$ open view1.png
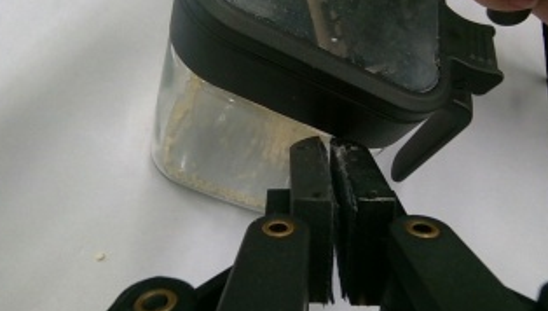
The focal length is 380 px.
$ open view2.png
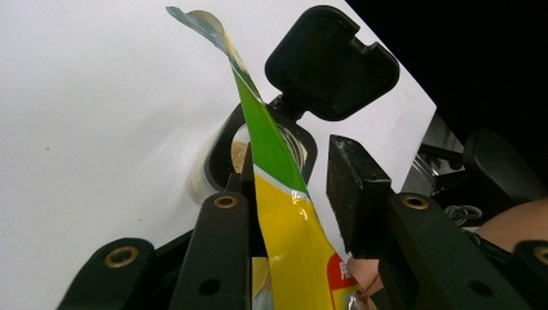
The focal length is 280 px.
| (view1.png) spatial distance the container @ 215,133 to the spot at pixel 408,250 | 0.076 m |
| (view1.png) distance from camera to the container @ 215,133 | 0.124 m |
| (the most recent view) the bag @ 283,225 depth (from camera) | 0.082 m |
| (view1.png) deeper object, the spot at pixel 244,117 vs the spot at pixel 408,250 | The spot at pixel 244,117 |
